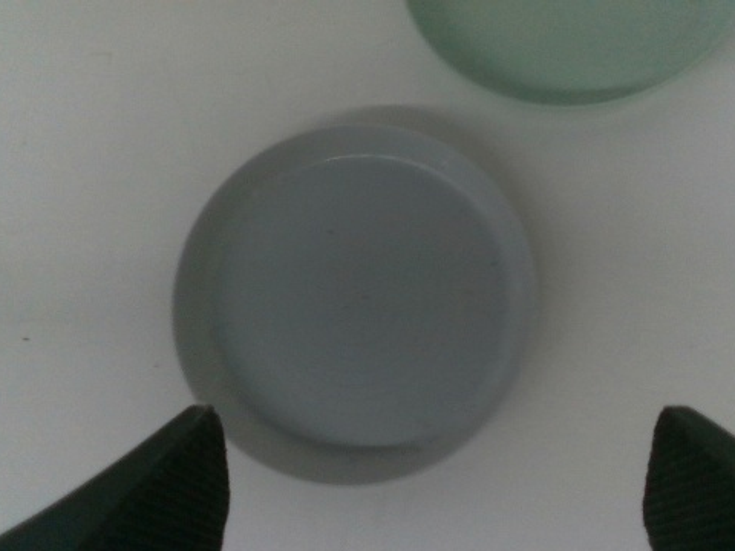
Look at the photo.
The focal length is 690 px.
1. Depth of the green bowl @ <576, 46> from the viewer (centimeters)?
37.0
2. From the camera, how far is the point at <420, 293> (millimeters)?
354
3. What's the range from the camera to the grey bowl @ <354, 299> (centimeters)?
36.0
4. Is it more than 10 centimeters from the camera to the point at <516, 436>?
yes
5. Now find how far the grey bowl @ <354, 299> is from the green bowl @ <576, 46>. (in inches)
7.1
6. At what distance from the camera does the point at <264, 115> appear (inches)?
15.5
